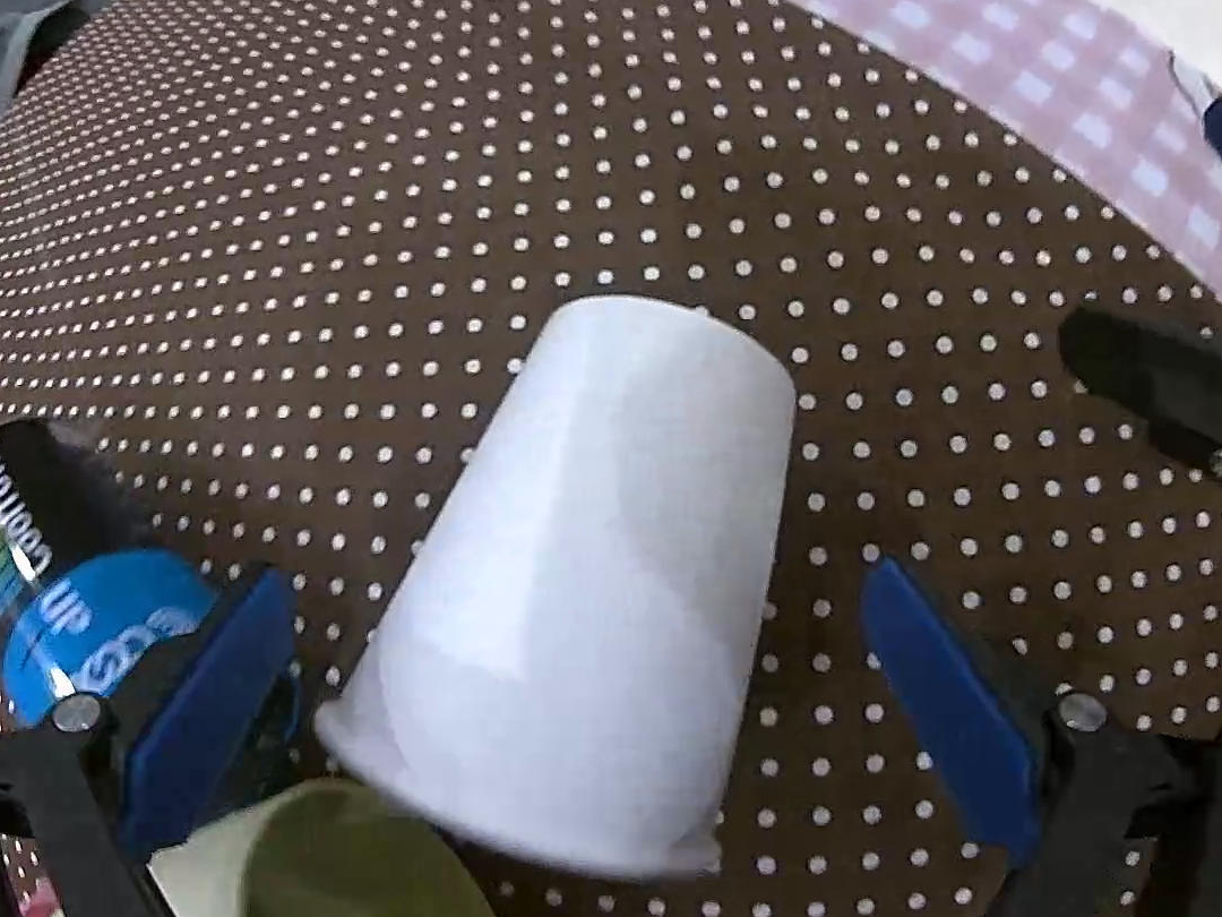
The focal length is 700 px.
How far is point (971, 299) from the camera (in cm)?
15.5
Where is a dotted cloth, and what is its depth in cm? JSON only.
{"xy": [276, 230], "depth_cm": 21.4}
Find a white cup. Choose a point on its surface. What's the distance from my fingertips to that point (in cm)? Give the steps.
Where the fingertips would meet: pixel (572, 549), depth: about 13.1 cm
White cup: pixel (547, 690), depth: about 8.8 cm
Ahead = object depth - fingertip depth = 8.8 - 13.1 = -4.3 cm
Right of the fingertips: about -0.3 cm
Down from the fingertips: about 0.9 cm
Distance = sqrt(ahead^2 + right^2 + down^2) = sqrt((-4.3)^2 + (-0.3)^2 + 0.9^2) = 4.4 cm
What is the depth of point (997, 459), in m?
0.140
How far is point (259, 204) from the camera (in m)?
0.221
